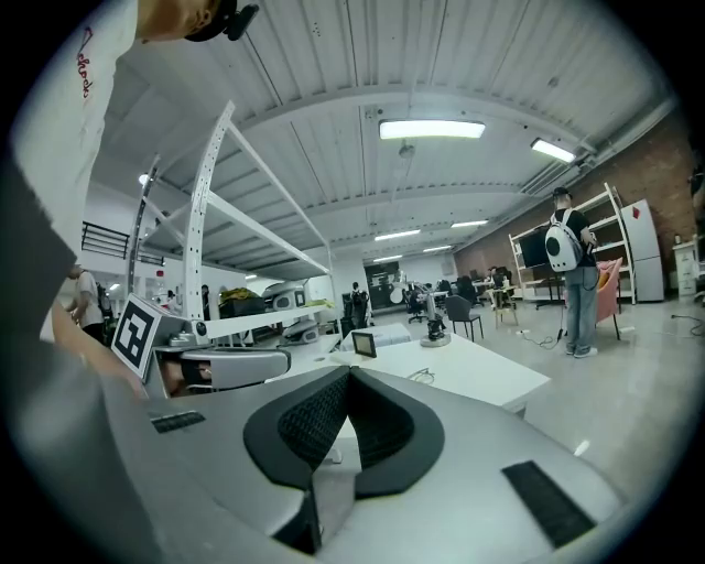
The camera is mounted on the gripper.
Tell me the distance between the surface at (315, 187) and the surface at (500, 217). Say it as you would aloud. five hundred thirty-one centimetres
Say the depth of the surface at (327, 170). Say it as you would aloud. two hundred sixteen centimetres
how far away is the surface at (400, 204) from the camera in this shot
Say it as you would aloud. three hundred thirty-six centimetres
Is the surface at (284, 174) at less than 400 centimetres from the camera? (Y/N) Y
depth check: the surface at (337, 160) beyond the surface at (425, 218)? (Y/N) N
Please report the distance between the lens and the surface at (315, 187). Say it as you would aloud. two hundred fifty centimetres
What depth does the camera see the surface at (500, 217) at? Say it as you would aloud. three hundred eighty-seven centimetres
